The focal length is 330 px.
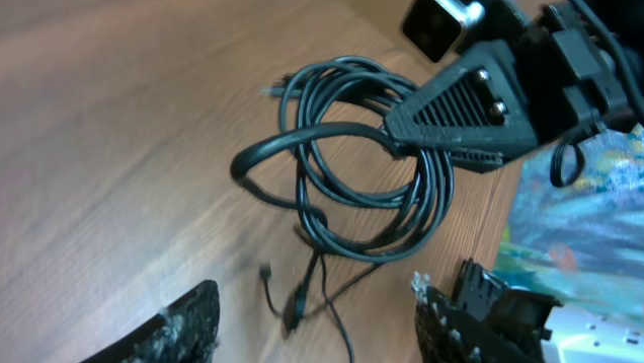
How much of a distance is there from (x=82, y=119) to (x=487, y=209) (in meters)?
0.706

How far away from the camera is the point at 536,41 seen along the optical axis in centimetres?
17.5

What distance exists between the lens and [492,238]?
62.8 centimetres

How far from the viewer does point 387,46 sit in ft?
2.624

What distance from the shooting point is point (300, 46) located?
2.217 feet

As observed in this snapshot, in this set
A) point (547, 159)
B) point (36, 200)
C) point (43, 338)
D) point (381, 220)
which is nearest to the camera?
point (43, 338)

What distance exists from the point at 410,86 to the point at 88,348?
0.392 meters

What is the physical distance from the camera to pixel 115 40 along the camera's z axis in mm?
514

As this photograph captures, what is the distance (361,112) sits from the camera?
2.136 feet

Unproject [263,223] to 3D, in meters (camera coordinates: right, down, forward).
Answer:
(-0.082, 0.059, 0.466)

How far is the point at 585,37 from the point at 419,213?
0.394ft

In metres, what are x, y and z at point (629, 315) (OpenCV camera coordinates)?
(0.894, 0.390, 0.946)

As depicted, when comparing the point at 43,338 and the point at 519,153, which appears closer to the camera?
the point at 519,153

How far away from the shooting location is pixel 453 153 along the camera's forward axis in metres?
0.187

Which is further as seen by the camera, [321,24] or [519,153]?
[321,24]

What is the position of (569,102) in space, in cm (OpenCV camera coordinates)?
(11.8, -3.7, 15.5)

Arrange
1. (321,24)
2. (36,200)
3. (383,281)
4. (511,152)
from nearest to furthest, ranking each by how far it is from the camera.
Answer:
(511,152)
(36,200)
(383,281)
(321,24)

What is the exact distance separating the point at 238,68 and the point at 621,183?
2.893 ft

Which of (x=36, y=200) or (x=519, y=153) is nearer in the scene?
(x=519, y=153)

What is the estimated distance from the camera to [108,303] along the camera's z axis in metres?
0.355

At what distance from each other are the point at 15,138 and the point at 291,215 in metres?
0.353

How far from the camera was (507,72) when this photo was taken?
181 millimetres

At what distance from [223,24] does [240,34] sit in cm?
3.6
